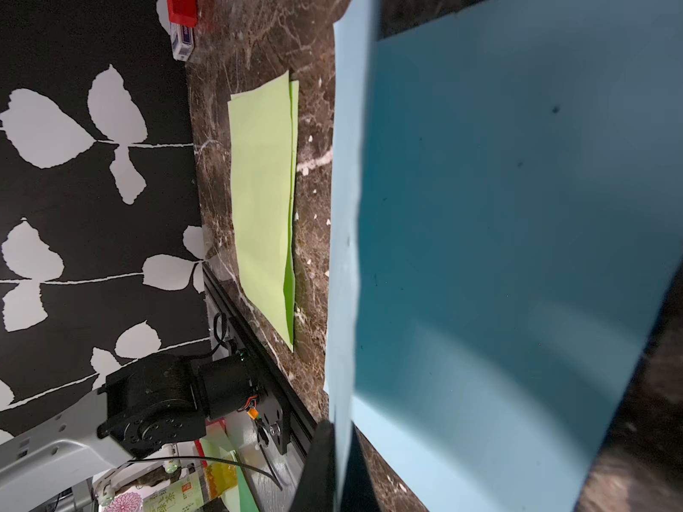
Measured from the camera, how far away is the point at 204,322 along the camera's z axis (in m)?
0.63

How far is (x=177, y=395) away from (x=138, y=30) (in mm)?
513

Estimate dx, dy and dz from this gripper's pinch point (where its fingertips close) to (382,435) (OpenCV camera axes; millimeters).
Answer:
(27, 49, 79)

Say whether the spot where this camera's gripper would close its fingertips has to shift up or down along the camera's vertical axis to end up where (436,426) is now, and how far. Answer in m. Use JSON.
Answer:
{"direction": "down", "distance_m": 0.023}

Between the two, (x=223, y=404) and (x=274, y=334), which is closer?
(x=274, y=334)

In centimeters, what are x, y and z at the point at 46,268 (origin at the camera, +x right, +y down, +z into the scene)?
(-48.4, 1.9, 45.4)

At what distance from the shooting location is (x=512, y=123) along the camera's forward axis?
0.10 metres

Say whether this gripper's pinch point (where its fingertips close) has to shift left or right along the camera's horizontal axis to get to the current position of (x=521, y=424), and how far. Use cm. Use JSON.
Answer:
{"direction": "right", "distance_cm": 6.8}

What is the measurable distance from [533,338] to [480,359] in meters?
0.02

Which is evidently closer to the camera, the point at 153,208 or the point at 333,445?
the point at 333,445

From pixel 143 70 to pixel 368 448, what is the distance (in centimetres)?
59.3

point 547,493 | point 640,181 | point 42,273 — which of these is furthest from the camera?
point 42,273

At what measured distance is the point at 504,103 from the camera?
0.316 ft

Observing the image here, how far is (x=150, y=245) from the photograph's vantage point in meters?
0.53

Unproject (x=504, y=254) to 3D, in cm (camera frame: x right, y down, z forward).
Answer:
(5.7, 0.0, 10.2)

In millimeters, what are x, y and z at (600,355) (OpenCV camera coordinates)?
(75, 27, 85)

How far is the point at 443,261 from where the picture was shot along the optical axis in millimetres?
122

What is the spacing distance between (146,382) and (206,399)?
6.3cm

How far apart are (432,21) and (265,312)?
269 mm

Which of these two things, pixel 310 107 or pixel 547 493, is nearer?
pixel 547 493

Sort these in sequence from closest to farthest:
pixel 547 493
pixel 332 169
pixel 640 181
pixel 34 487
1. pixel 640 181
2. pixel 547 493
3. pixel 332 169
4. pixel 34 487

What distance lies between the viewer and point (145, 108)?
1.562 ft

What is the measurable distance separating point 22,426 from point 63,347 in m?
0.15

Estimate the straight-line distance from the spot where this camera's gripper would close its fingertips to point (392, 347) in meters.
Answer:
0.07

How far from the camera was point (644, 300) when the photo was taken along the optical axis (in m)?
0.08

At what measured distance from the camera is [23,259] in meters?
0.43

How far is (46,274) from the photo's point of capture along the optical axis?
0.46 m
